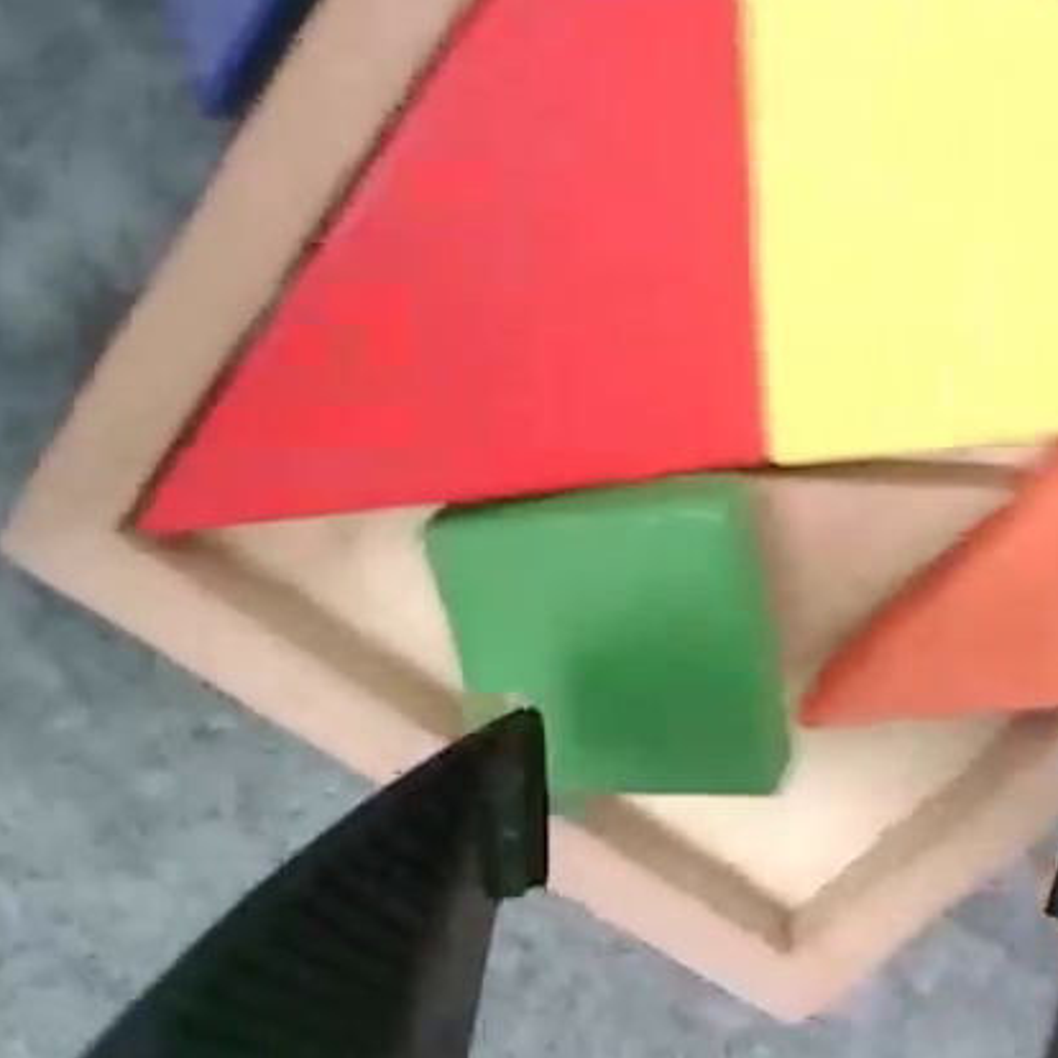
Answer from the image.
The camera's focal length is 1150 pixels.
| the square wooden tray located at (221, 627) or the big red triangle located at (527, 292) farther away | square wooden tray |
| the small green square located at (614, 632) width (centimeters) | 3.8 |
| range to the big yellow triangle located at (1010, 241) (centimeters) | 11.5 |
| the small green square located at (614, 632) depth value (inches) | 5.1 |
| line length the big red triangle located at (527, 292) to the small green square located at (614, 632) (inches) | 1.5 |
